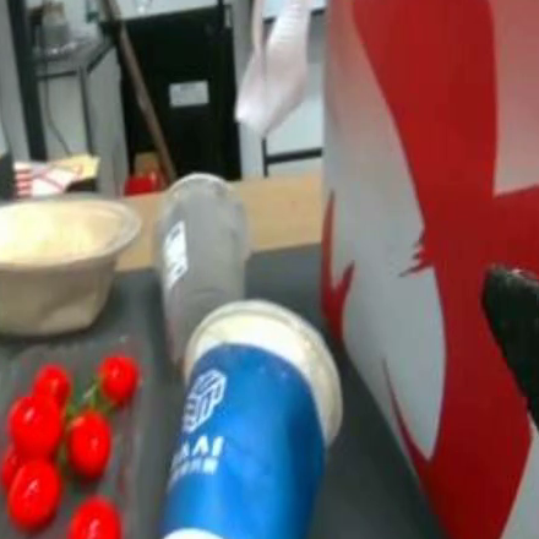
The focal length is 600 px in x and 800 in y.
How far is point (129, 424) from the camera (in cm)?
41.1
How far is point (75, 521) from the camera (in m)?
0.309
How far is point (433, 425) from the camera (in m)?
0.284
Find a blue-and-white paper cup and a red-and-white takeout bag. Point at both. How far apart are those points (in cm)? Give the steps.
Blue-and-white paper cup: at (240, 472), depth ≈ 27.1 cm
Red-and-white takeout bag: at (527, 178), depth ≈ 20.4 cm
Difference in the image plane ≈ 13.2 cm
Depth difference = 27.1 - 20.4 = 6.7 cm
Total distance = √(difference in the image plane² + depth difference²) = √(13.2² + 6.7²) = 14.8 cm
